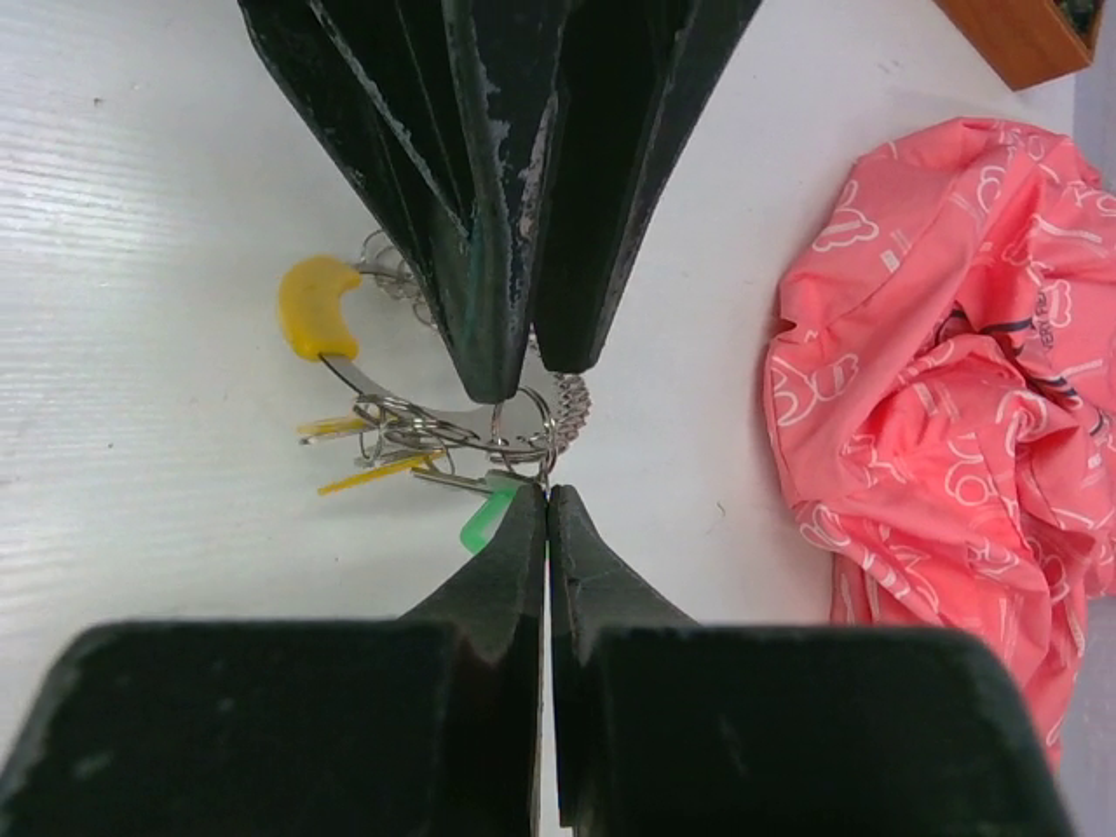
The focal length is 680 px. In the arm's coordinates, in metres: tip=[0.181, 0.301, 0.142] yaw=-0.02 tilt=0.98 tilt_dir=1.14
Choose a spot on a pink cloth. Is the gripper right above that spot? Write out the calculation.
Pink cloth: at (939, 387)
Going straight down, the gripper lands at: (370, 457)
Gap right in the picture ≈ 0.295 m
Gap up in the picture ≈ 0.031 m
Picture right, in the arm's axes = (cos(yaw), sin(yaw)) = (cos(-0.02), sin(-0.02)) = (1.000, -0.020)
Picture up, in the arm's axes = (-sin(yaw), cos(yaw)) = (0.020, 1.000)
Move = gap right × picture right + gap up × picture up = 0.295 × (1.000, -0.020) + 0.031 × (0.020, 1.000) = (0.296, 0.025) m
Goal = tip + move = (0.181, 0.301) + (0.296, 0.025) = (0.477, 0.326) m
Distance to move = √(0.296² + 0.025²) = 0.297 m
Lined up (within 0.02 m)? 0.297 ≥ 0.02, so no
